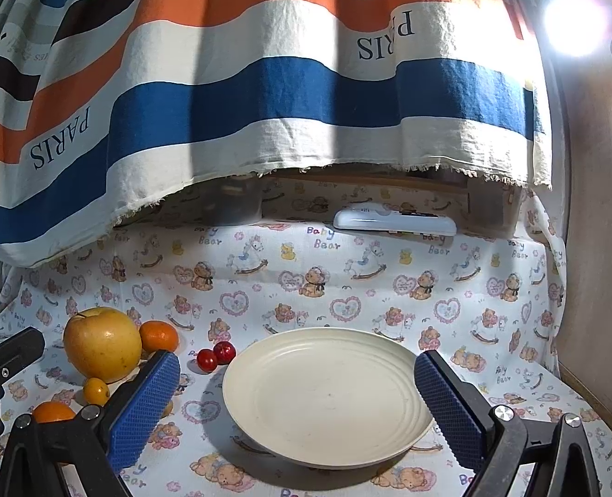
In the depth comparison of the surface at <194, 426> and the surface at <402, 148>, the closer one is the surface at <194, 426>.
When the surface at <330, 421> and the surface at <126, 261> are compared by distance to the camera, the closer is the surface at <330, 421>.
From where the picture was taken, the surface at <161, 435> is about 17.1 cm away.
